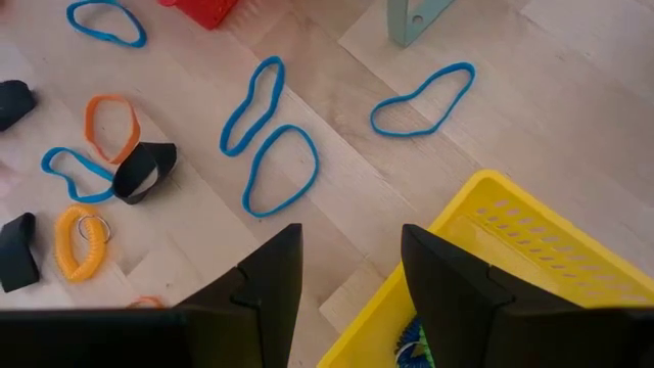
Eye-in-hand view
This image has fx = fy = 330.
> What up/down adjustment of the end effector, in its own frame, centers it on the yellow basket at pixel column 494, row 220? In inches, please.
Down: 1.2 in.
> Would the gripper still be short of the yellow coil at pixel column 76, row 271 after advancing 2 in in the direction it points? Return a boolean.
True
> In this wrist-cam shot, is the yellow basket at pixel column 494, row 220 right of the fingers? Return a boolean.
True
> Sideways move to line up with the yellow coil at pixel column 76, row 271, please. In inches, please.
Left: 7.8 in.
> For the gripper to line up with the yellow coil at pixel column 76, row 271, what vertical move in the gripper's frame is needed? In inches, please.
Down: 3.7 in.
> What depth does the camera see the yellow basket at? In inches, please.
~7.4 in.
